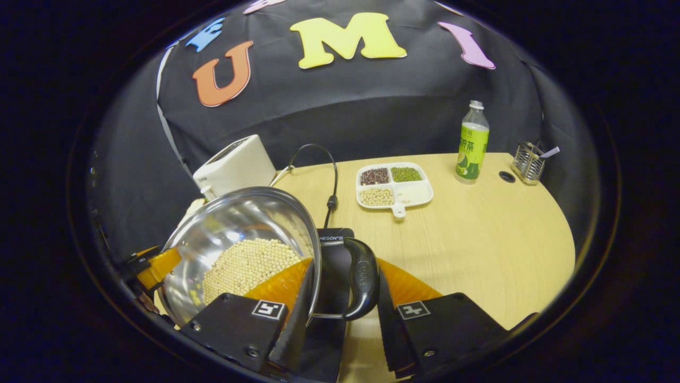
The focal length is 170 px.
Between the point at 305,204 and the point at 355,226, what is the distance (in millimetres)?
135

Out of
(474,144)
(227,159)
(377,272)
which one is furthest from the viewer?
(227,159)

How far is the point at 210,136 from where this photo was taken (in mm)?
520

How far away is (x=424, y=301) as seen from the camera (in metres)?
0.065

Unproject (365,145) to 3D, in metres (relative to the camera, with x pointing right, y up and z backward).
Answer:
(0.086, 0.201, -0.573)

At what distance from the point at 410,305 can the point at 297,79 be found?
0.631 meters

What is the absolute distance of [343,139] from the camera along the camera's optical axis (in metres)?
0.562

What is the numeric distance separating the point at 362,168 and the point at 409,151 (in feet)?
0.875

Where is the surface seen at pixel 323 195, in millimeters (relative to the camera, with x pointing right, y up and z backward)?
(-40, 1, -388)

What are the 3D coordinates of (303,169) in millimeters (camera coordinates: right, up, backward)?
(-117, 91, -515)

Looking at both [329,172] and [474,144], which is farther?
[329,172]

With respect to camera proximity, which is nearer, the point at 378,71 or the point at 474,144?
the point at 474,144

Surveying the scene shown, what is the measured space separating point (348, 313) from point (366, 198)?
0.271m

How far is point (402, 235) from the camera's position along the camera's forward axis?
263mm

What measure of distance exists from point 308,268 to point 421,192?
0.282 metres

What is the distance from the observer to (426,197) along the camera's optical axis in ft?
1.003

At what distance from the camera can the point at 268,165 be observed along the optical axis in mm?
474

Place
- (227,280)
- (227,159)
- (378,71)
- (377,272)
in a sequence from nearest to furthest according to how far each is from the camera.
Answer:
(377,272) → (227,280) → (227,159) → (378,71)

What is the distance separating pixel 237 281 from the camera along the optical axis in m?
0.164

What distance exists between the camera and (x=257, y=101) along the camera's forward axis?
45.6cm

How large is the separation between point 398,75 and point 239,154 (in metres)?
0.537

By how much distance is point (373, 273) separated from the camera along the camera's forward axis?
10.4 cm

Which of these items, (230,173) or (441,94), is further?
(441,94)
